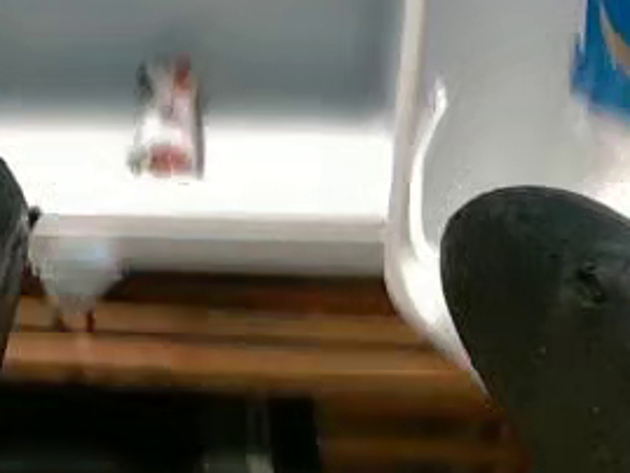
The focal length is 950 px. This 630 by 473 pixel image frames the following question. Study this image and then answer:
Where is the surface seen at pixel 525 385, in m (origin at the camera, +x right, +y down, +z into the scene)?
(0.019, 0.013, 0.093)

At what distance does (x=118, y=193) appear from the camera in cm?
50.3

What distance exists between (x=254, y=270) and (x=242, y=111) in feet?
0.46

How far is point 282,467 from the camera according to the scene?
602 mm

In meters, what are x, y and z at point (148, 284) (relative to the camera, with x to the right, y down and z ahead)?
(-0.089, 0.026, 0.504)

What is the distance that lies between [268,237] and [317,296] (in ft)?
0.14

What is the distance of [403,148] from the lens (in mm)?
335

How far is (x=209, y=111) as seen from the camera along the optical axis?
0.60 meters

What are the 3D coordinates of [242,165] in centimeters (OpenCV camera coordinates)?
(-4.2, -4.1, 53.8)

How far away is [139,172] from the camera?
20.43 inches

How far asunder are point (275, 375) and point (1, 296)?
37.7cm

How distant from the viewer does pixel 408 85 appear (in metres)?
0.33

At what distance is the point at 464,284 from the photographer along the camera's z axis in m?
0.10

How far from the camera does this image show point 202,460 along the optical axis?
59.8cm

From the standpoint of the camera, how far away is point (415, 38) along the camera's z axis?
12.69 inches
